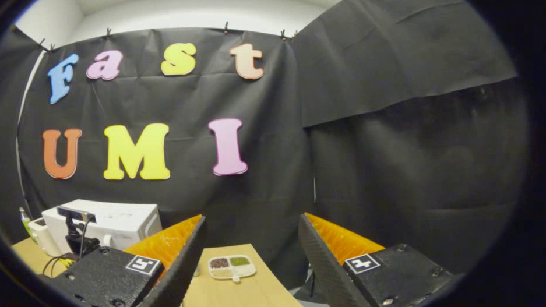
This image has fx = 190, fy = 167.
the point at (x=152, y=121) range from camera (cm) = 75.0
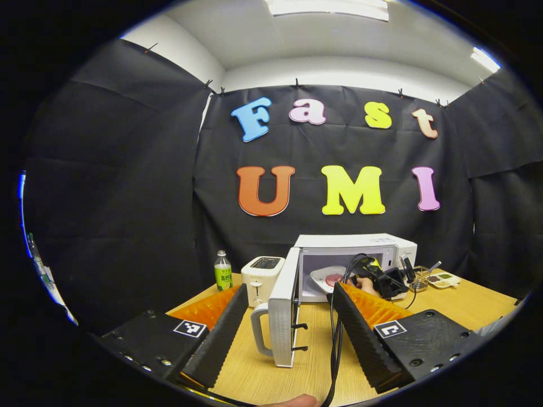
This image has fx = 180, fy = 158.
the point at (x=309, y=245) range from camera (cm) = 53.7
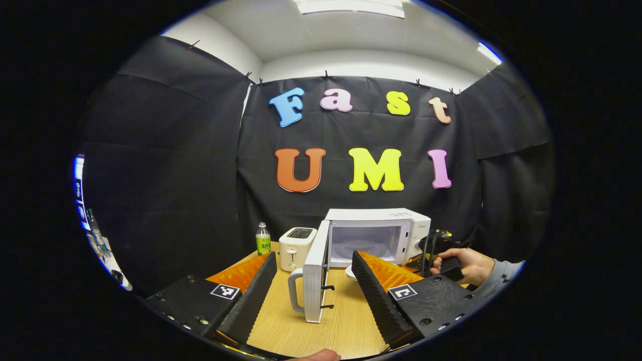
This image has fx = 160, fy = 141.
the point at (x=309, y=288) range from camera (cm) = 20.7
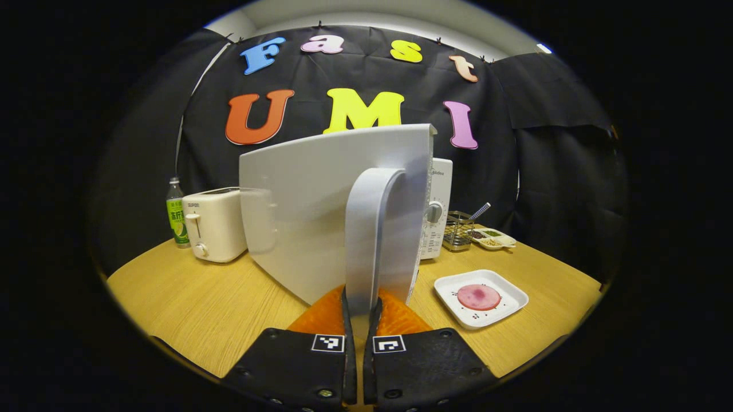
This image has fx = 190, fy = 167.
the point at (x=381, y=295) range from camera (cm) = 11.7
